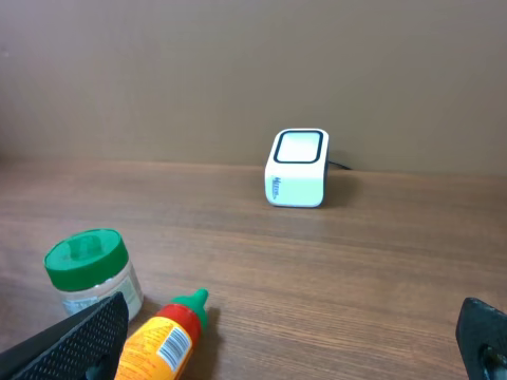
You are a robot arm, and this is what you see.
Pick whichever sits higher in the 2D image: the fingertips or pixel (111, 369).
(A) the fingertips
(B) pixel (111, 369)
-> A
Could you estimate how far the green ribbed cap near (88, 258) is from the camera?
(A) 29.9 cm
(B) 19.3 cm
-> A
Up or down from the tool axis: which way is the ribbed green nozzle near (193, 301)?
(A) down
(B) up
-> A
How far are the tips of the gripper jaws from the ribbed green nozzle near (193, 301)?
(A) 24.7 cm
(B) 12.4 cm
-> A
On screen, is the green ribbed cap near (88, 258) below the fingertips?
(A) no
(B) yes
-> A
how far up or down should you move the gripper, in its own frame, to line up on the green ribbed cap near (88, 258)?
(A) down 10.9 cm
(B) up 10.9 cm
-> A
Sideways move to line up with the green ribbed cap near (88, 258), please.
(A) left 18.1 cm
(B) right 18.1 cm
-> A
